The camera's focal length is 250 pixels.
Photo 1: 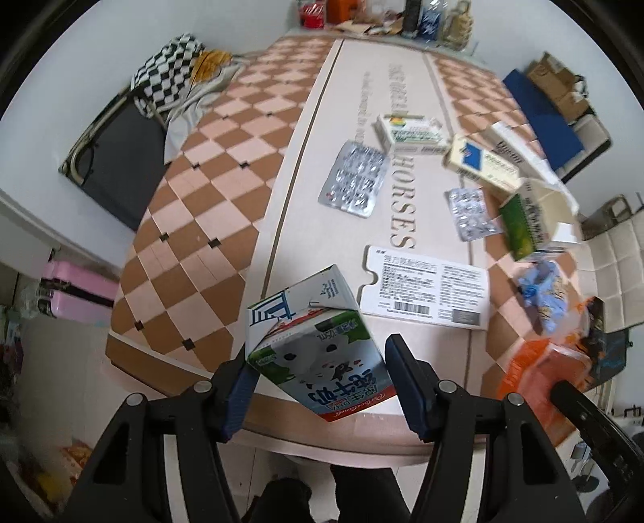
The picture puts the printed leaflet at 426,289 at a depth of 28.9cm.
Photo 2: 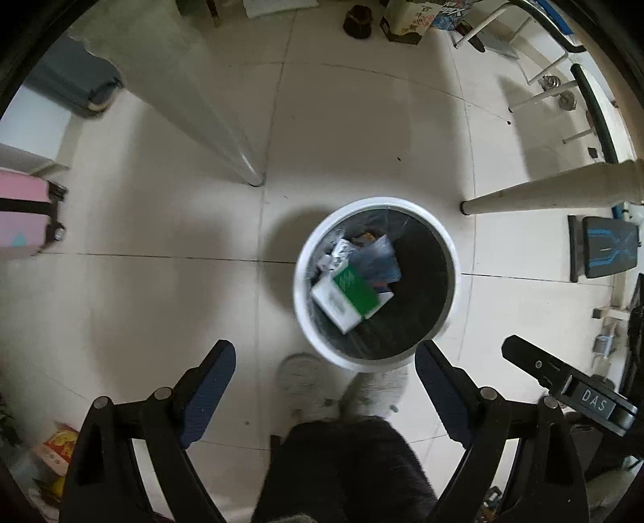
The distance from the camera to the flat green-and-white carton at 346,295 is 38.3cm.
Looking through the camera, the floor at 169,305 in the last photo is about 55.0cm away.
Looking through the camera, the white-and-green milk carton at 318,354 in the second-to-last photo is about 9.3cm away.
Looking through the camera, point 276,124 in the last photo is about 54.0cm away.
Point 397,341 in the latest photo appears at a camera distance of 38.2cm.
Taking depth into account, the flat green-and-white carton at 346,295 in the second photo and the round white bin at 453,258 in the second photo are 17.5cm apart.
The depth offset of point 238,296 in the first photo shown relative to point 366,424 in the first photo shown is 4.8cm.
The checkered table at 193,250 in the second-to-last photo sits 31.5cm from the camera.
